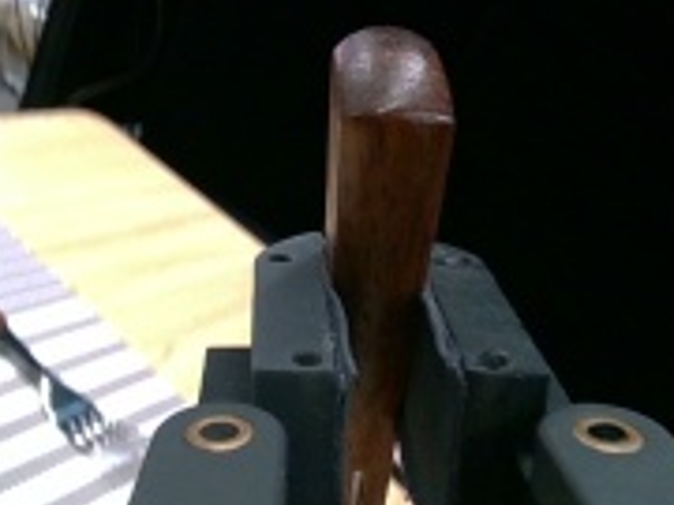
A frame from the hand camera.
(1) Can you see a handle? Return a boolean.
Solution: True
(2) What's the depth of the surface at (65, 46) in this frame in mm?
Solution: 1497
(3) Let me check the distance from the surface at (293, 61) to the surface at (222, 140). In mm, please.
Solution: 213
